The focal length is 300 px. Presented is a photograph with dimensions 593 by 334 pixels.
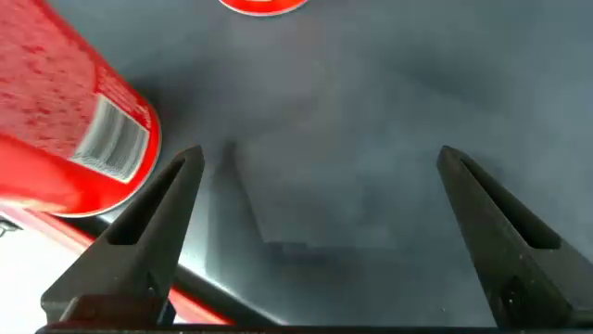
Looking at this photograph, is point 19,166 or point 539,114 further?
point 539,114

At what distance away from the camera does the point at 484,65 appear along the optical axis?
6.50 inches

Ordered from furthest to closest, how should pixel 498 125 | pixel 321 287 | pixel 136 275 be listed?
pixel 498 125 > pixel 321 287 > pixel 136 275

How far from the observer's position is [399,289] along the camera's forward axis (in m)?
0.128

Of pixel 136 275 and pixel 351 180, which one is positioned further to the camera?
pixel 351 180

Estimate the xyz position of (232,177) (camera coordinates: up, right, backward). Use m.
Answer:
(-0.006, -0.030, -0.144)

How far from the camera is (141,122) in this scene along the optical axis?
0.127 meters

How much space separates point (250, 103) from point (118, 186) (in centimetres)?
7.1

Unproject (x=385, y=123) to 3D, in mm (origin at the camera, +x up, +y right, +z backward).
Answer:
(21, 45, -153)

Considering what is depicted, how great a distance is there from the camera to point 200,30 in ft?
0.562

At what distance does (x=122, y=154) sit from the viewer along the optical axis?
11.8 cm

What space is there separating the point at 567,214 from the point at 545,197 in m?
0.011

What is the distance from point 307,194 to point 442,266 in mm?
66

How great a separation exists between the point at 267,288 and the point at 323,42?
5.06 inches

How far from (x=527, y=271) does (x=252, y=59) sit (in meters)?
0.146

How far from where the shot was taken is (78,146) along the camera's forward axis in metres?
0.097

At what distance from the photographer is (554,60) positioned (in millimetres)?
167

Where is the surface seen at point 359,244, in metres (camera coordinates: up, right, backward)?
(-0.035, 0.028, -0.135)

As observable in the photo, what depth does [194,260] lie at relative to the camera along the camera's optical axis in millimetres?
132

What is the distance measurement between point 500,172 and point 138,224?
6.10 inches

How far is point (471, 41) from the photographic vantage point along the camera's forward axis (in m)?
0.170

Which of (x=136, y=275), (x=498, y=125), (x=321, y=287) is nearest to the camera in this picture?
(x=136, y=275)

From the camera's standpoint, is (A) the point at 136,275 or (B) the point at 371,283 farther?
(B) the point at 371,283
